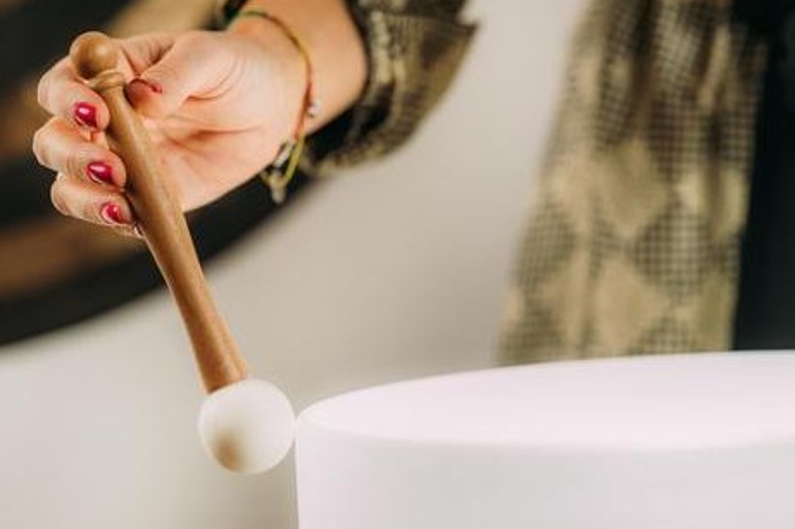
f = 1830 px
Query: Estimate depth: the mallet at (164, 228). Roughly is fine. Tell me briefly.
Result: 0.84 metres, roughly.
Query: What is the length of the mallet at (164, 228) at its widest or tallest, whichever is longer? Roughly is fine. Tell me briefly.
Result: Maybe 0.21 metres.
